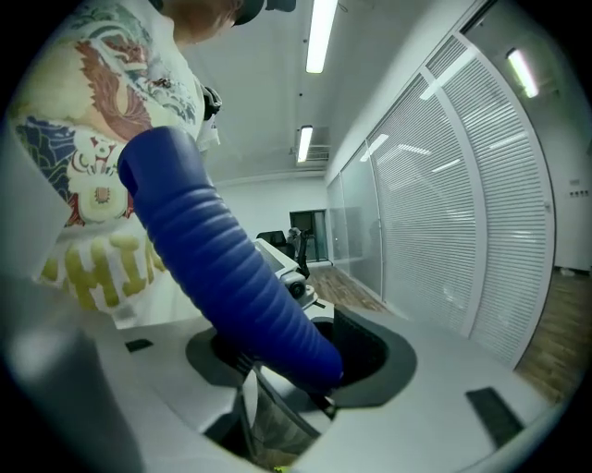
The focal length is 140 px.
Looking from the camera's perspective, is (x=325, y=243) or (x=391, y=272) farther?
(x=325, y=243)

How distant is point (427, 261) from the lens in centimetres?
102.3

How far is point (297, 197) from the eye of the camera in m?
4.438

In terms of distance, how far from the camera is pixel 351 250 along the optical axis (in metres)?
2.886

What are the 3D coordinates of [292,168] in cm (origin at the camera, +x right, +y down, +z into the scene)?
(-20.0, -215.2, 413.2)

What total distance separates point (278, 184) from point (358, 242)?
123.23 inches

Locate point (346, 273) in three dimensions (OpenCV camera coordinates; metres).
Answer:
(1.181, 0.934, 3.314)

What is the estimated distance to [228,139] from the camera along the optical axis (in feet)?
9.356

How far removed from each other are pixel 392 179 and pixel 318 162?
2.977 m

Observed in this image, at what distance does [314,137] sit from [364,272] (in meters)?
3.651

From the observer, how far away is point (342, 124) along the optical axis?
2.302 meters

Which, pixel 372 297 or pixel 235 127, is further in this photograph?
pixel 235 127

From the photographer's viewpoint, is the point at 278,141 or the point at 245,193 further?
the point at 245,193

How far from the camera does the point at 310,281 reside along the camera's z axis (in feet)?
10.674

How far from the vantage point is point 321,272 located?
3.893m

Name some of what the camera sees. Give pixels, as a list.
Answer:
- blue grip [227, 278]

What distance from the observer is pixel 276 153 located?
3.867 meters

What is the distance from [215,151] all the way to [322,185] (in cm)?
339.4
